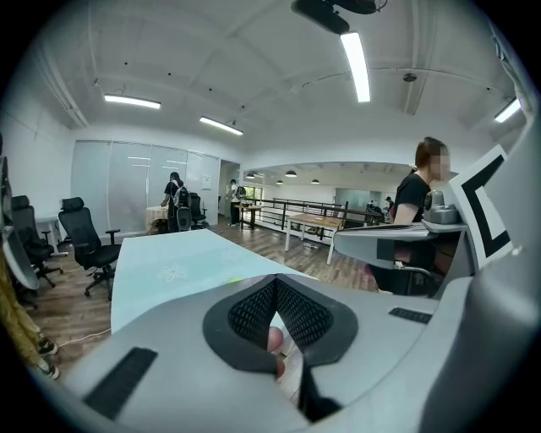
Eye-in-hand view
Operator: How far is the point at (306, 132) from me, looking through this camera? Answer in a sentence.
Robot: That's 303 cm.
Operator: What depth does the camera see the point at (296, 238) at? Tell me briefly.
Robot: Approximately 338 cm.
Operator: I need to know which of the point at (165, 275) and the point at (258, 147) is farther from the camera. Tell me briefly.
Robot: The point at (258, 147).
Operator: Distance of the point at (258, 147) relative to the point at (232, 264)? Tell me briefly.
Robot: Roughly 415 cm.
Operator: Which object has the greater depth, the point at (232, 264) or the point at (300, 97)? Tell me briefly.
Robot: The point at (300, 97), I'd say.
